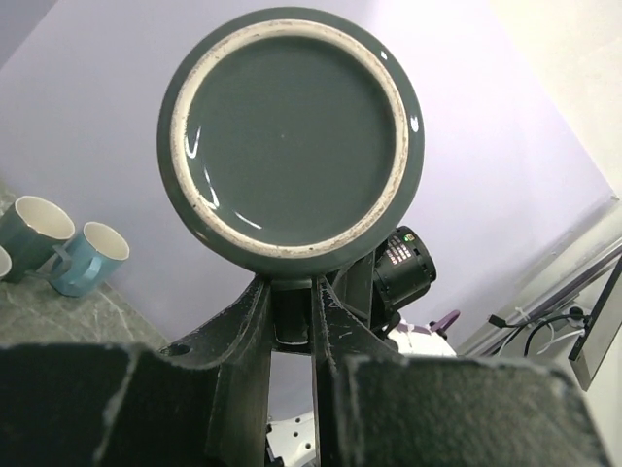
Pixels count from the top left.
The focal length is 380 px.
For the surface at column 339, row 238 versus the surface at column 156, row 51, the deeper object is the surface at column 156, row 51.
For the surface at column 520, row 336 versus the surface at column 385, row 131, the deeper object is the surface at column 520, row 336.
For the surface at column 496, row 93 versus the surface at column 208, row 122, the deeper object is the surface at column 496, row 93.
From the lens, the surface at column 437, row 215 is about 76.0 cm away.
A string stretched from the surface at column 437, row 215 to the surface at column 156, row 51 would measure 61.4 cm.
